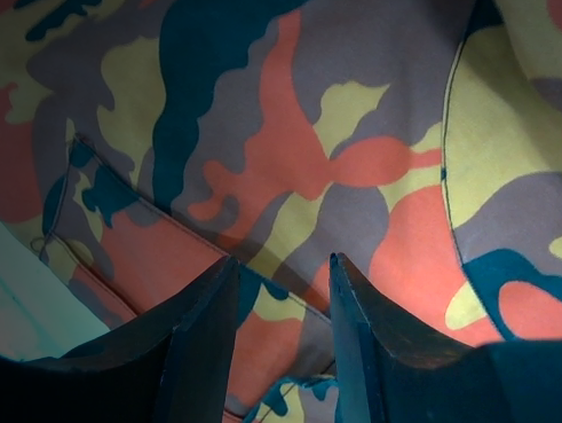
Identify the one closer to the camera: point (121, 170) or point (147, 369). Point (147, 369)
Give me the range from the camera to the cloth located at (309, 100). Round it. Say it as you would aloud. Twenty centimetres
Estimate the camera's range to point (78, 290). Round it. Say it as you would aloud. Twenty-seven centimetres
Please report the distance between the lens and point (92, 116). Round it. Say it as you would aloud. Twenty-one centimetres
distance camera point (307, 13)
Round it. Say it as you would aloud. Nineteen centimetres
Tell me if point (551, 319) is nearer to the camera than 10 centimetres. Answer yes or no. No
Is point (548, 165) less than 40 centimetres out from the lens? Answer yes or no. Yes
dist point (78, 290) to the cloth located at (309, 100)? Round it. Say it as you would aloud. Seventeen centimetres
